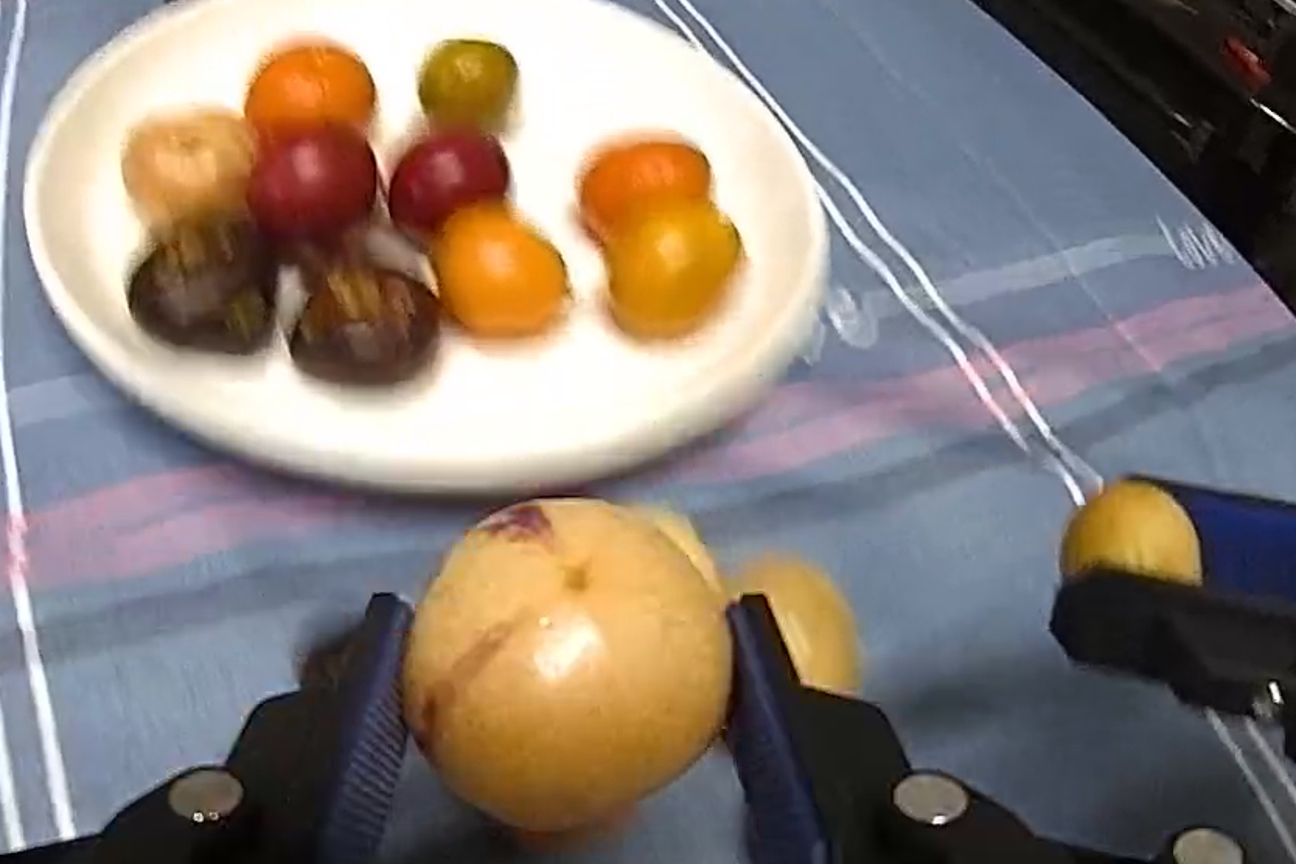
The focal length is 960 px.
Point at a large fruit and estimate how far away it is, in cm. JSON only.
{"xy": [564, 684], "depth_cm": 9.8}
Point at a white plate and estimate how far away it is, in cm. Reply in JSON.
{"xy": [720, 381], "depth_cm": 24.5}
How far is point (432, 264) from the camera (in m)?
0.266
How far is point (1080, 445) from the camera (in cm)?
28.8
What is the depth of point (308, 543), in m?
0.229
